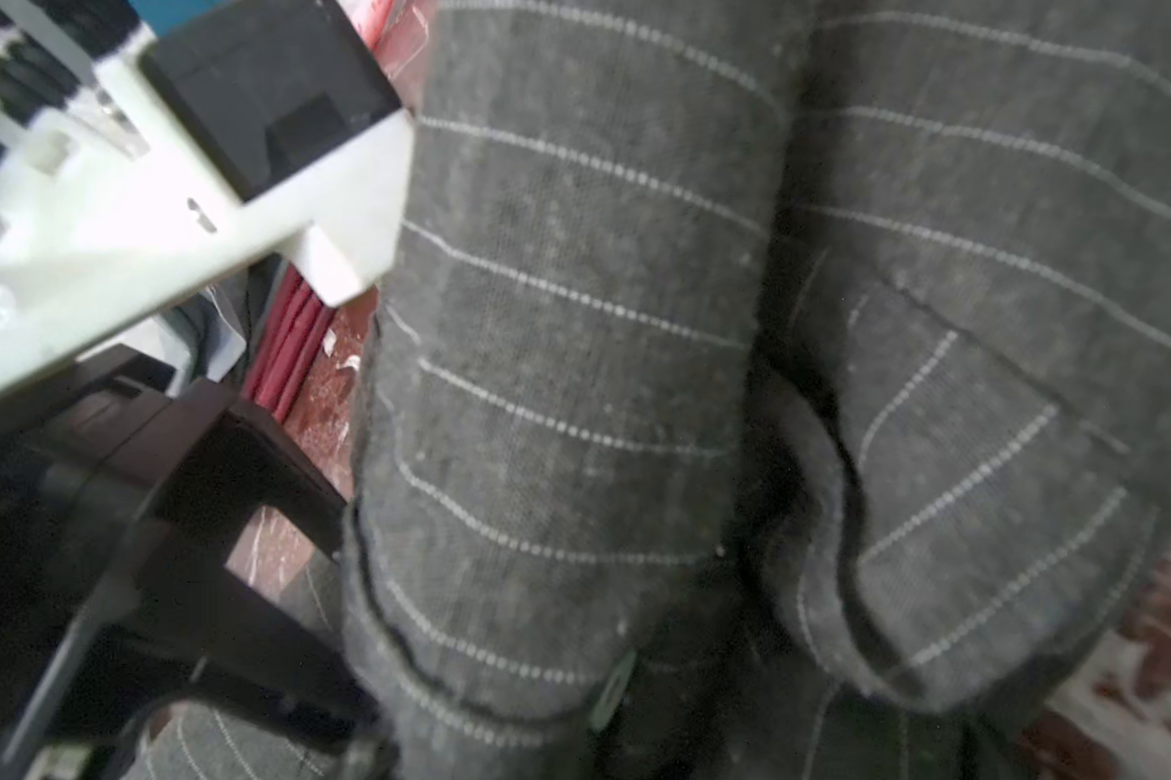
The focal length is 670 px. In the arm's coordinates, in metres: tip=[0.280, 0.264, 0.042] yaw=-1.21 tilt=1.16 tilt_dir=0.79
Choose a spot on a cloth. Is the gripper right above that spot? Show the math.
Cloth: at (877, 248)
Spot straight below the gripper: (800, 752)
Error right in the picture: about 0.048 m
Error up in the picture: about 0.050 m
Picture right, in the arm's axes = (cos(yaw), sin(yaw)) = (cos(-1.21), sin(-1.21)) = (0.353, -0.936)
Picture up, in the arm's axes = (-sin(yaw), cos(yaw)) = (0.936, 0.353)
Move = error right * picture right + error up * picture up = 0.048 * (0.353, -0.936) + 0.050 * (0.936, 0.353) = (0.064, -0.027) m
Goal = tip + move = (0.280, 0.264) + (0.064, -0.027) = (0.344, 0.237) m
Length of the move = sqrt(0.064^2 + (-0.027)^2) = 0.069 m
Lined up (within 0.02 m)? 0.069 >= 0.02, so no
